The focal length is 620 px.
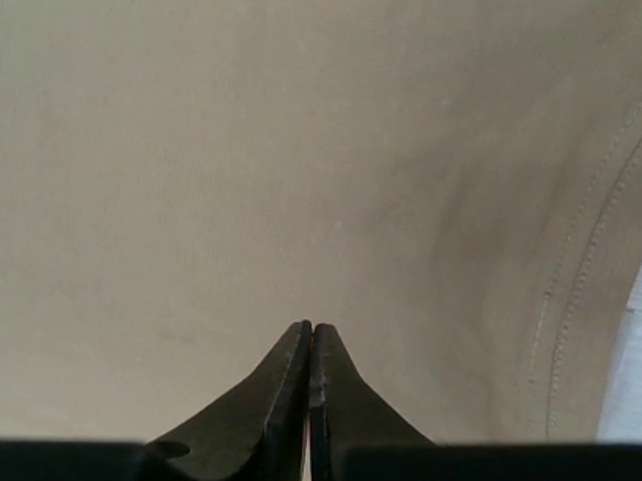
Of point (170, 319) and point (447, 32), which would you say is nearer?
point (447, 32)

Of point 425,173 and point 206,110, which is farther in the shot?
point 206,110

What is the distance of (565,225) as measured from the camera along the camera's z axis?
19.5 cm

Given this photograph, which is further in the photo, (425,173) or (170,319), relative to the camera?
(170,319)

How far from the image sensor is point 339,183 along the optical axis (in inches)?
8.69

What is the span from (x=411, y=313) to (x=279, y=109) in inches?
3.44

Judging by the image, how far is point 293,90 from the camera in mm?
218

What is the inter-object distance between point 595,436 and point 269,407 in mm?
161

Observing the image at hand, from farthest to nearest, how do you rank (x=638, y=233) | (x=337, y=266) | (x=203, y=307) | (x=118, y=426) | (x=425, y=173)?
(x=118, y=426) > (x=203, y=307) > (x=337, y=266) > (x=425, y=173) > (x=638, y=233)

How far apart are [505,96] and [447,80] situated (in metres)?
0.019

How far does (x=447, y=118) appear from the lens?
201mm

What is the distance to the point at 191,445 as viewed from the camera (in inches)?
3.04

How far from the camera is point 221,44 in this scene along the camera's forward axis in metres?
0.224

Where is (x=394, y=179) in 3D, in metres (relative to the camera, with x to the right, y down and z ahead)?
(0.025, -0.021, 0.213)

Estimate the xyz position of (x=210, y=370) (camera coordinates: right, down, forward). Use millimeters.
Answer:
(-48, 56, 264)

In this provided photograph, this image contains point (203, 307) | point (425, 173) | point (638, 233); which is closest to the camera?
point (638, 233)

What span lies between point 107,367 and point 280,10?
17.8 cm

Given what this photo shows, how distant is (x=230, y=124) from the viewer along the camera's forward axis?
231 millimetres

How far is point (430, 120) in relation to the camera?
0.203 meters

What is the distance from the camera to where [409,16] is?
19.6 cm

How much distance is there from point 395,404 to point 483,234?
0.249ft

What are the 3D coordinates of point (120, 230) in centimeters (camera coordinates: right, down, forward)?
(-8.5, -0.4, 26.3)

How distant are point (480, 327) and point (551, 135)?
69mm
